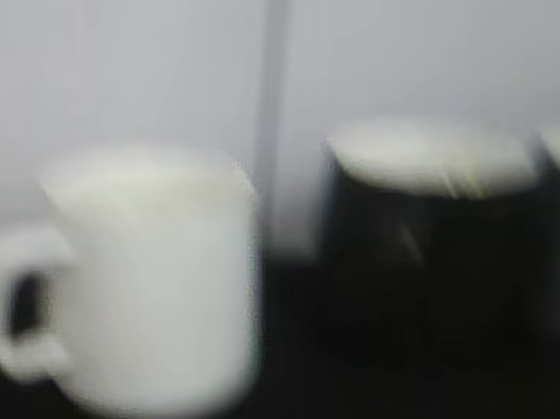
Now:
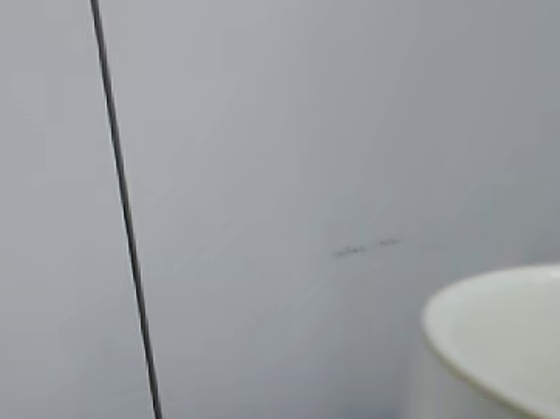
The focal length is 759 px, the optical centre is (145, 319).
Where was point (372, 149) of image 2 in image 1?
out of view
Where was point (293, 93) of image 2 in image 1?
out of view
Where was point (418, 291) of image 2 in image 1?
out of view
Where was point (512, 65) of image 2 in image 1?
out of view
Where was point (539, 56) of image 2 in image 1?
out of view
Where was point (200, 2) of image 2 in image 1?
out of view
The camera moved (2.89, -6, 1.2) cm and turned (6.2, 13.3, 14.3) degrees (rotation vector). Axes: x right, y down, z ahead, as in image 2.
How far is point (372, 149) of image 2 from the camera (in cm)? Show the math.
In image 1: out of view, so can't triangulate
Estimated depth ≈ 44.9 cm
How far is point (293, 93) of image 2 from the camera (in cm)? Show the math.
In image 1: out of view, so can't triangulate
Estimated depth ≈ 42.9 cm
